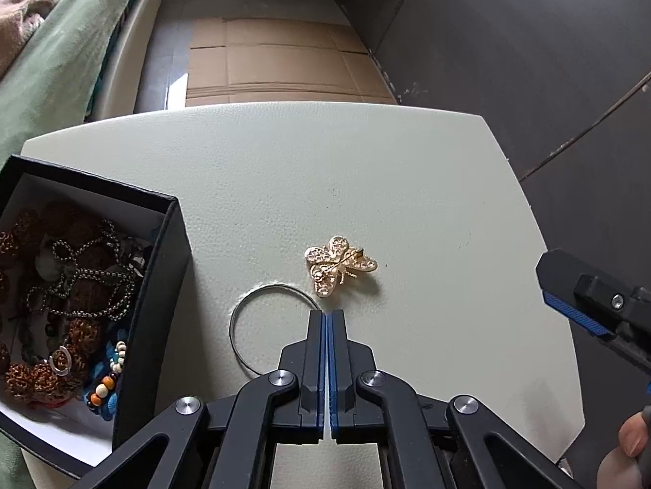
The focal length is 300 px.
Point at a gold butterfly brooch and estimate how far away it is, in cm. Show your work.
Position in the image: (340, 265)
Endpoints: (310, 277), (360, 248)
Size in pixels = √((360 - 310)² + (277 - 248)²) = 58 px
Physical size ≈ 3.3 cm
Depth = focal length · physical size / size in pixels = 300 · 3.3 / 58 = 17.1 cm
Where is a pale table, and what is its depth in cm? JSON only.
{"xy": [370, 175], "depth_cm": 20.4}
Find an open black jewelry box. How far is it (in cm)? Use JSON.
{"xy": [162, 292], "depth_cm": 10.6}
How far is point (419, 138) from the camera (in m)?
0.234
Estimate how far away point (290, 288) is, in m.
0.160
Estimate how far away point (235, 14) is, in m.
0.918
